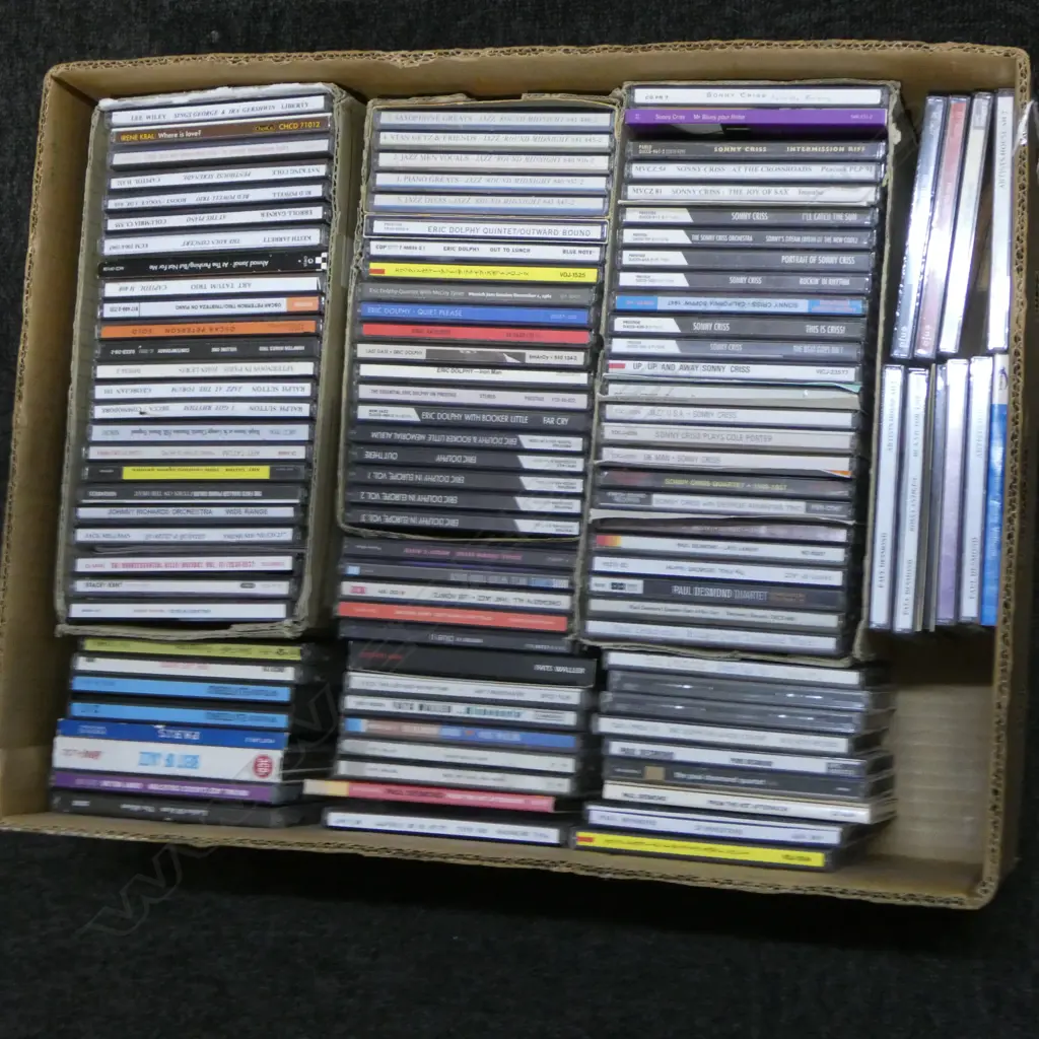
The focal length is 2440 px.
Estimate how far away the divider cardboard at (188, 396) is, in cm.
130.2
